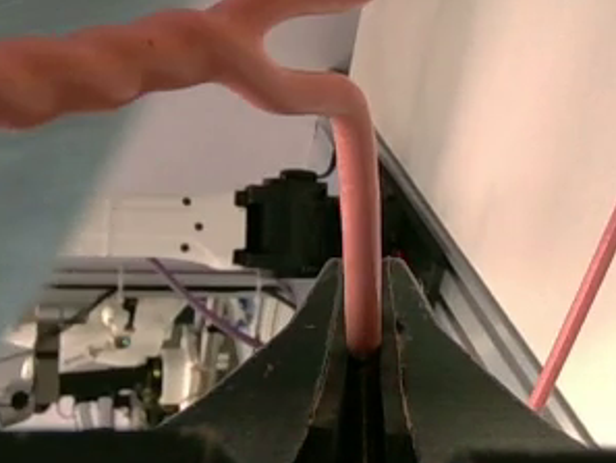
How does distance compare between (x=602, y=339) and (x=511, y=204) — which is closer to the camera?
(x=602, y=339)

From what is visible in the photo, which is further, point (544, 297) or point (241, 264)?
point (241, 264)

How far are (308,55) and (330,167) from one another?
140 mm

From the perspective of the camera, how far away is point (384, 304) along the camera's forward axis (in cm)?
12.2

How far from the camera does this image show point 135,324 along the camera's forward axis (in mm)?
1527

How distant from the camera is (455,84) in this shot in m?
0.623

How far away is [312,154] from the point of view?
3.319 feet

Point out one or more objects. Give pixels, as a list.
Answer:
- hanger [357, 200]

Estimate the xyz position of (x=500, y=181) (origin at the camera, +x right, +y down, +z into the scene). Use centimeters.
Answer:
(13.3, -3.4, 55.1)

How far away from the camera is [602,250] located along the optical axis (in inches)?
16.57

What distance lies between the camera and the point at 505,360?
1.783ft

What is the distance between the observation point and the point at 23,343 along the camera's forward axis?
1104mm

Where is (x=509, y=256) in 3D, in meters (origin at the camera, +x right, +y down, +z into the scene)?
(0.136, 0.017, 0.541)

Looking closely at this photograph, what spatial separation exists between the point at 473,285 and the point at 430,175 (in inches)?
4.73

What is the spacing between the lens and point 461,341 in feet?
1.989

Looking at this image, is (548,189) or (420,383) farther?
(548,189)

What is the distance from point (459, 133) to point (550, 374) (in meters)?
0.225

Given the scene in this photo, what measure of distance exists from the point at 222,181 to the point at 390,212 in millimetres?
370
